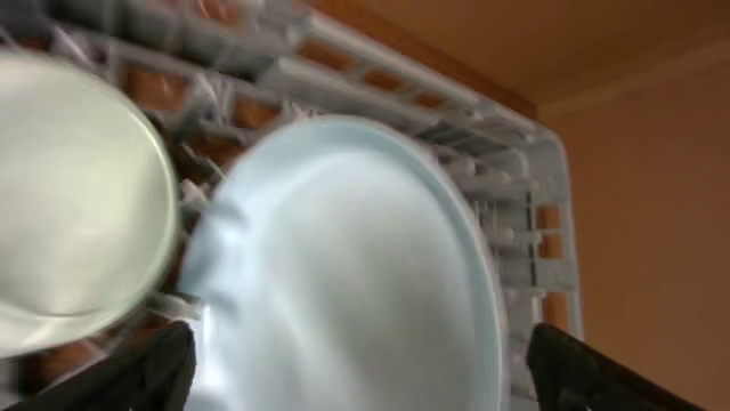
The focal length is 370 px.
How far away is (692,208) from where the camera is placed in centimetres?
43.0

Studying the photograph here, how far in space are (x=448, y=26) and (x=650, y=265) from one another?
0.379m

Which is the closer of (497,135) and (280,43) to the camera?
(280,43)

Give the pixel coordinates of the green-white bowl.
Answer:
(69, 194)

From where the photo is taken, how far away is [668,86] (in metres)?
0.468

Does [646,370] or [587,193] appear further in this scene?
[587,193]

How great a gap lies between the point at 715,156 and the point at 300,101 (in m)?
0.476

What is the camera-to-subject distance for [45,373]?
0.191m

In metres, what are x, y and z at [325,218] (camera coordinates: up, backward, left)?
(-0.008, -0.193, 0.019)

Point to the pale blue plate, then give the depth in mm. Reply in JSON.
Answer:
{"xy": [355, 263], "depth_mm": 186}

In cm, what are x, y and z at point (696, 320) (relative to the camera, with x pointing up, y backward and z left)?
(-13.0, -41.0, -37.4)

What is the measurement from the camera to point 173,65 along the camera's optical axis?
0.234 metres

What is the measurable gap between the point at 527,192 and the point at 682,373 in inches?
10.67

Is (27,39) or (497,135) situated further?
(497,135)

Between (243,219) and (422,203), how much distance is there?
109 millimetres

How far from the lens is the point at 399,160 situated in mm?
157

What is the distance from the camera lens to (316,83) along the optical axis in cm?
26.8

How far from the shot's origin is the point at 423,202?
0.513ft

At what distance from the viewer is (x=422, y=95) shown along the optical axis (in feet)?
1.021
